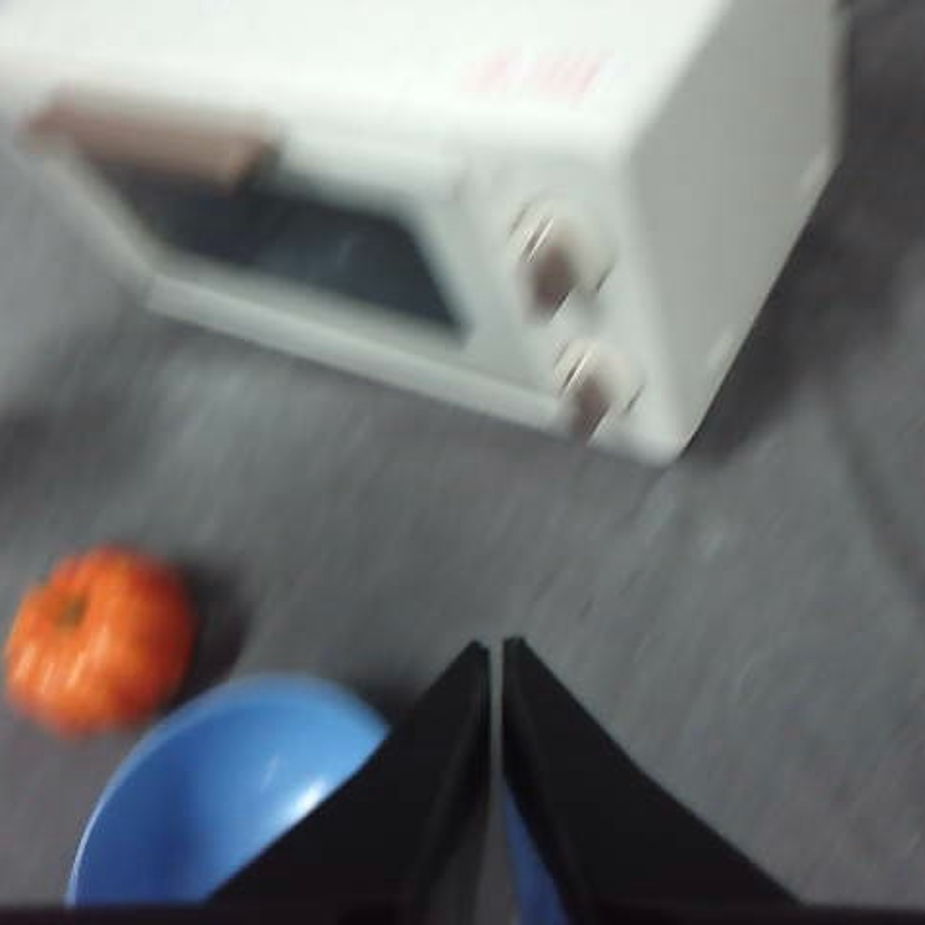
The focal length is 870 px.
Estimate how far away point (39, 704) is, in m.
0.390
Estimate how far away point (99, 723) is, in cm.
39.5
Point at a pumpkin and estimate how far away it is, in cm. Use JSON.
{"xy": [99, 640], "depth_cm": 38.6}
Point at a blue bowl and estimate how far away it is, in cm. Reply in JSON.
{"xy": [226, 787], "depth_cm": 36.9}
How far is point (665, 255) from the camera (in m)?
0.295
